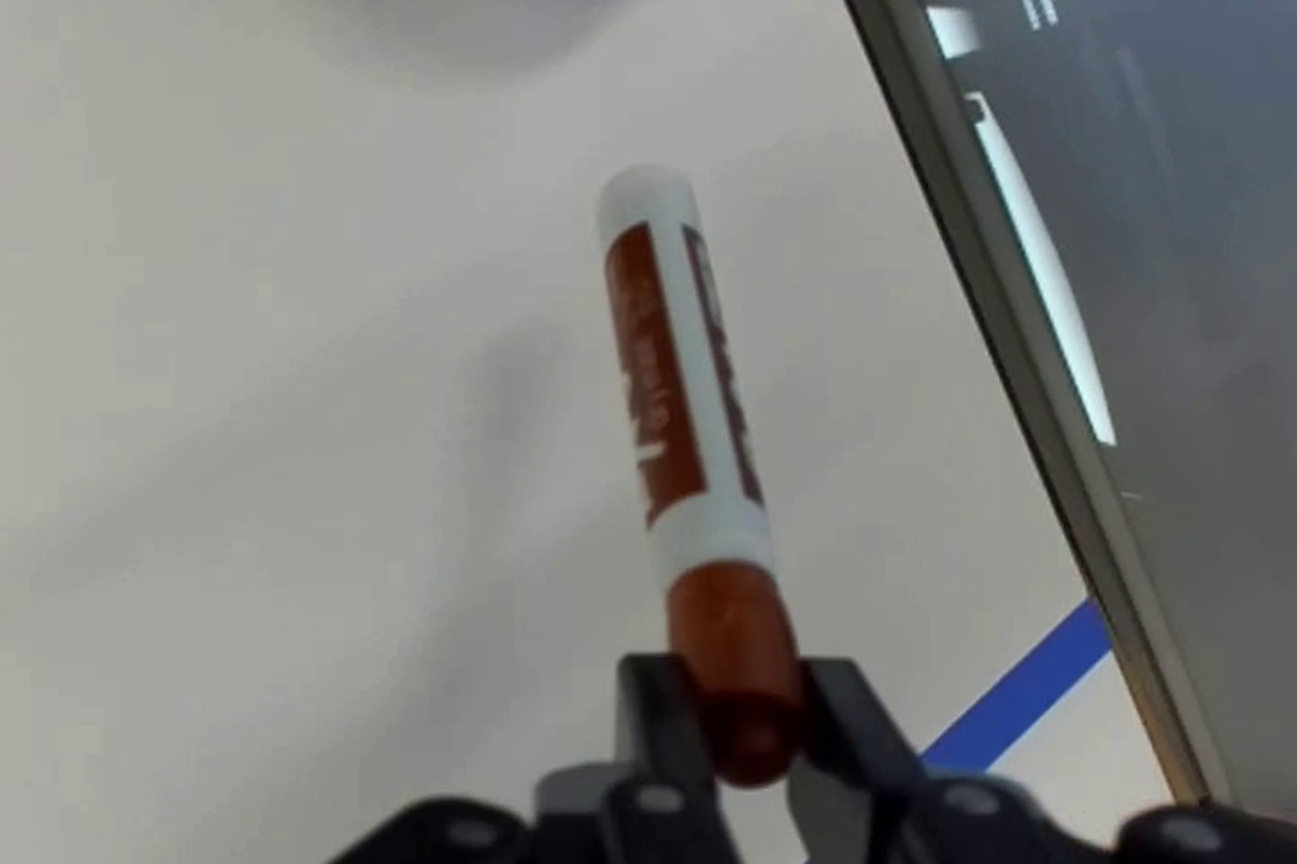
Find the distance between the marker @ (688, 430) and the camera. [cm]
Looks like 19.4 cm.
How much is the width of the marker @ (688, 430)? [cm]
I'd say 1.6 cm.
